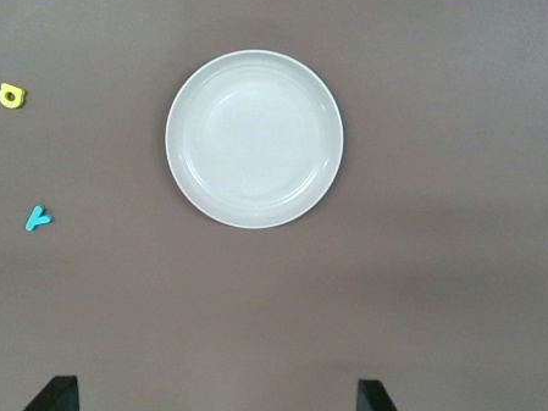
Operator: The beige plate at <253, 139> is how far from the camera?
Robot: about 54.5 cm
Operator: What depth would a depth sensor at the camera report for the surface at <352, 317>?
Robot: about 60.7 cm
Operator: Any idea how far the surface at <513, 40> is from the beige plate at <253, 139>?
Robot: about 30.7 cm
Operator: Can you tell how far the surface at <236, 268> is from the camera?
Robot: about 58.7 cm
